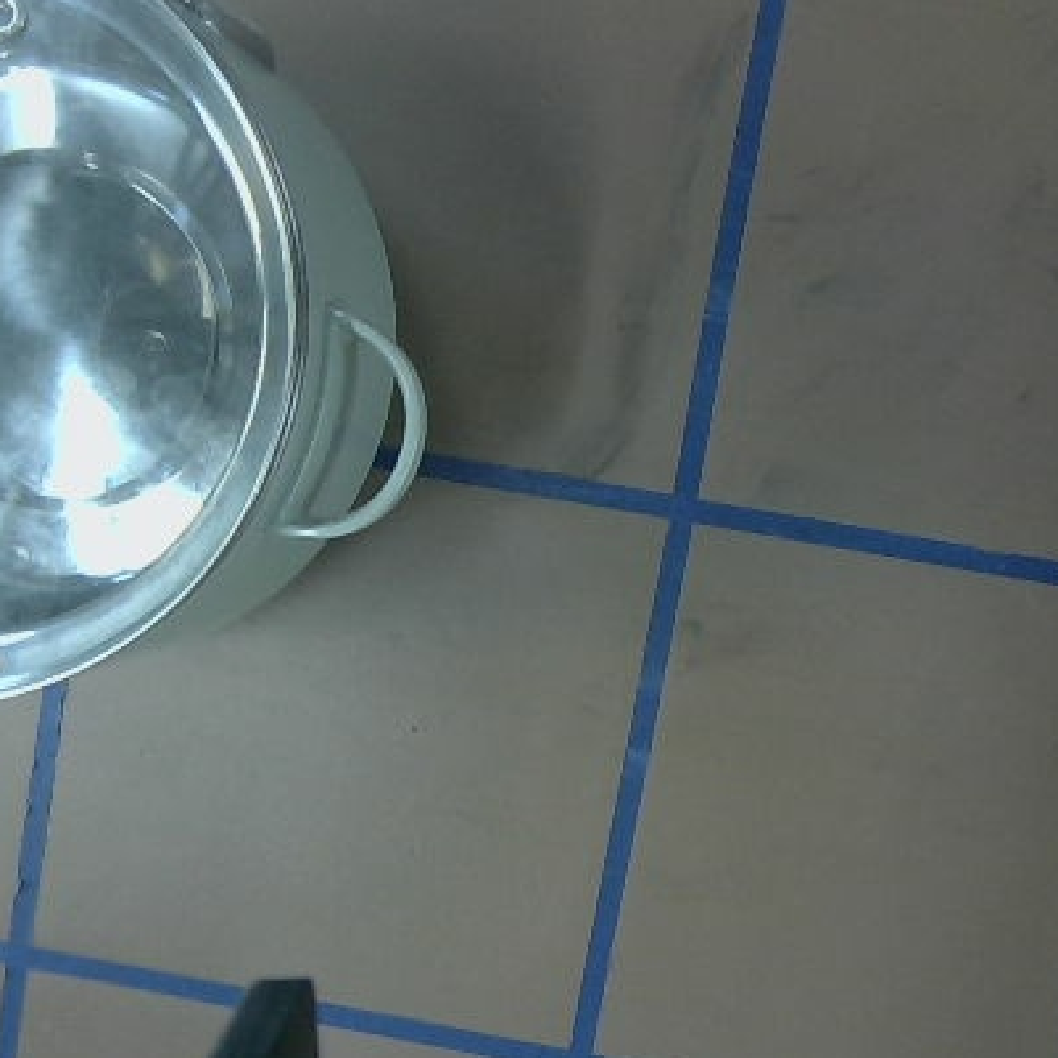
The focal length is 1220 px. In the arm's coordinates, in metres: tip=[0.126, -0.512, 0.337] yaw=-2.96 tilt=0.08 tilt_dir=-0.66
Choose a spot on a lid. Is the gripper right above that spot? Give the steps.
Lid: pixel (22, 270)
Going straight down, the gripper lands at: (668, 663)
Gap right in the picture: about -0.200 m
Gap up in the picture: about 0.140 m
Picture right, in the arm's axes = (cos(yaw), sin(yaw)) = (cos(-2.96), sin(-2.96)) = (-0.984, -0.181)
Picture up, in the arm's axes = (-sin(yaw), cos(yaw)) = (0.181, -0.984)
Move = gap right * picture right + gap up * picture up = -0.200 * (-0.984, -0.181) + 0.140 * (0.181, -0.984) = (0.222, -0.102) m
Goal = tip + move = (0.126, -0.512) + (0.222, -0.102) = (0.348, -0.614) m
Distance to move = sqrt(0.222^2 + (-0.102)^2) = 0.244 m
Lined up (within 0.02 m)? 0.244 >= 0.02, so no
